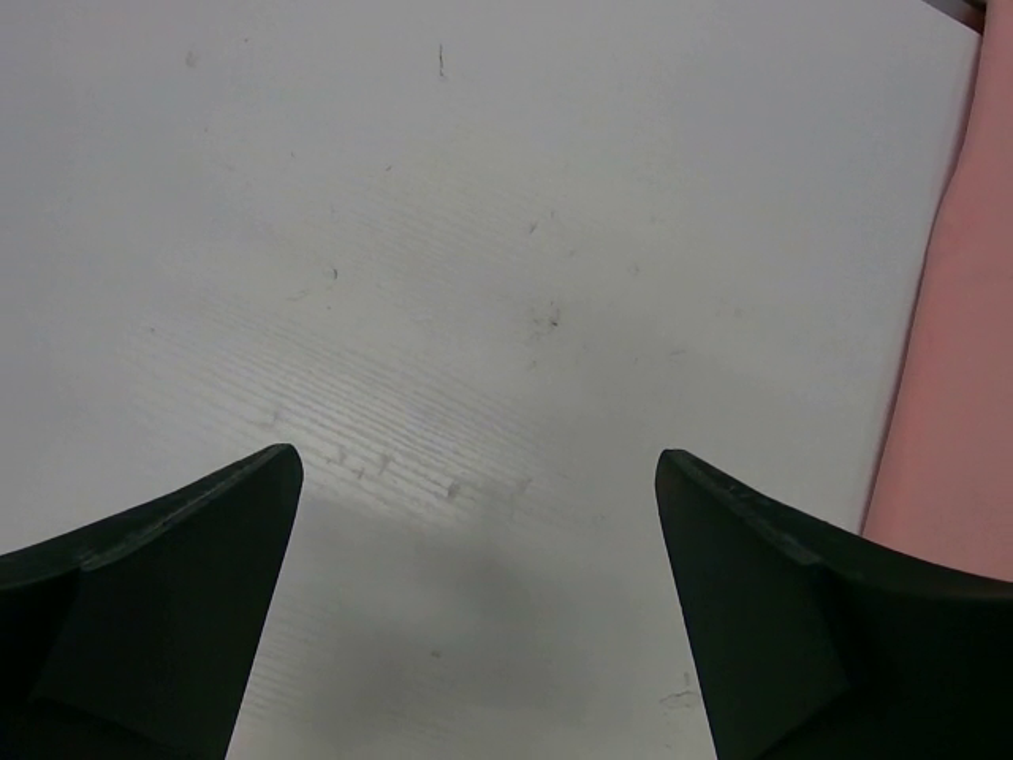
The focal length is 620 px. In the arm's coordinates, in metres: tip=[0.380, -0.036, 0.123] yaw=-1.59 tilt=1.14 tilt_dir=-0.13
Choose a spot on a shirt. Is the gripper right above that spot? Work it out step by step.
Shirt: pixel (969, 364)
Spot straight below the gripper: (422, 493)
Offset right in the picture ≈ 0.269 m
Offset up in the picture ≈ 0.068 m
Picture right, in the arm's axes = (cos(yaw), sin(yaw)) = (cos(-1.59), sin(-1.59)) = (-0.019, -1.000)
Picture up, in the arm's axes = (-sin(yaw), cos(yaw)) = (1.000, -0.019)
Move = offset right × picture right + offset up × picture up = 0.269 × (-0.019, -1.000) + 0.068 × (1.000, -0.019) = (0.063, -0.270) m
New position = tip + move = (0.380, -0.036) + (0.063, -0.270) = (0.443, -0.306) m
Length of the move = √(0.063² + (-0.270)²) = 0.277 m
Lined up (within 0.02 m)? 0.277 ≥ 0.02, so no
